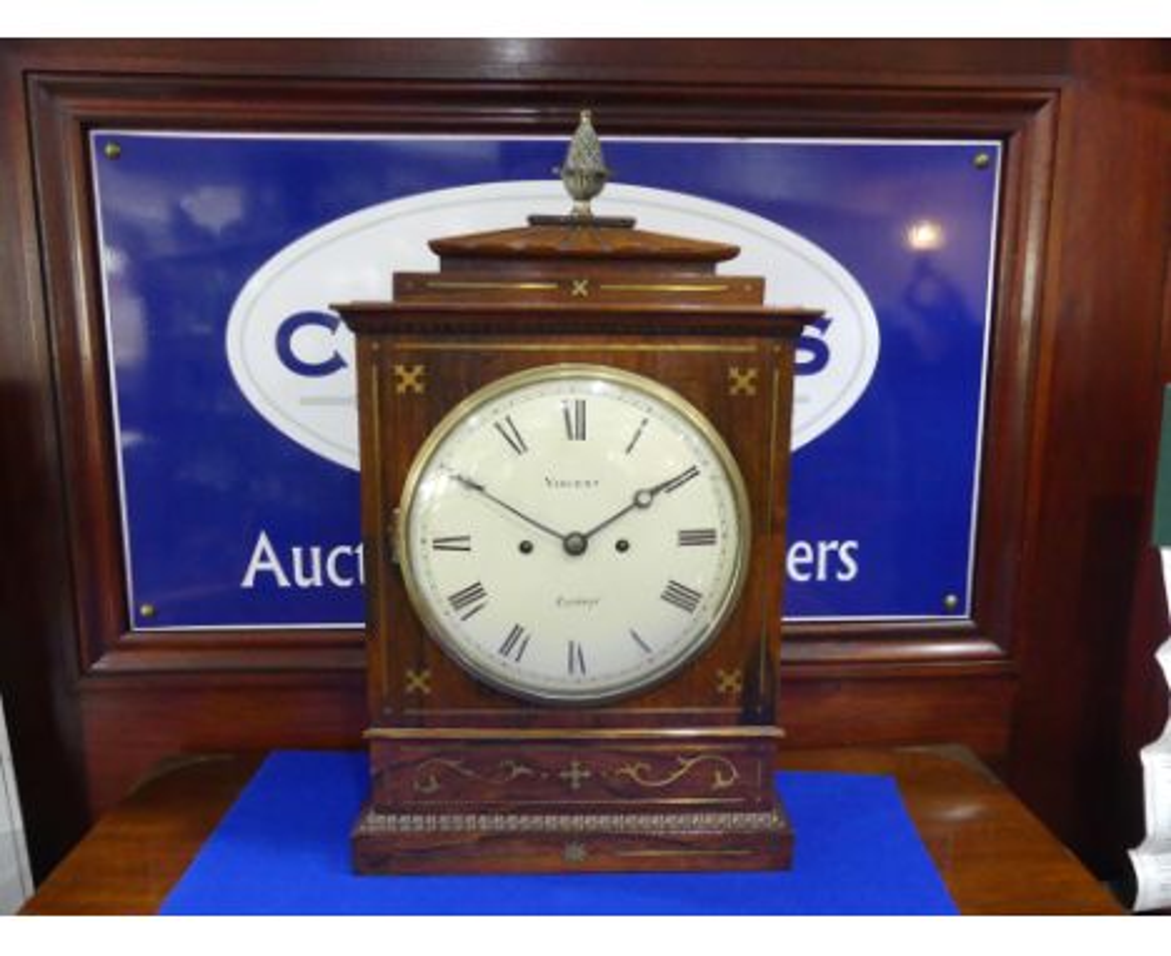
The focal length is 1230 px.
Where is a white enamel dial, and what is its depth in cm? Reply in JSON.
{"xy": [574, 534], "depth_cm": 83.1}
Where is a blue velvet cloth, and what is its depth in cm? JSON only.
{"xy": [321, 879], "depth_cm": 86.7}
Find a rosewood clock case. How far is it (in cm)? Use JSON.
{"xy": [641, 739], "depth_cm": 86.5}
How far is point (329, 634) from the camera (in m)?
1.08
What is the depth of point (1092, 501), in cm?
107.7
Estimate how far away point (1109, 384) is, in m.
1.06
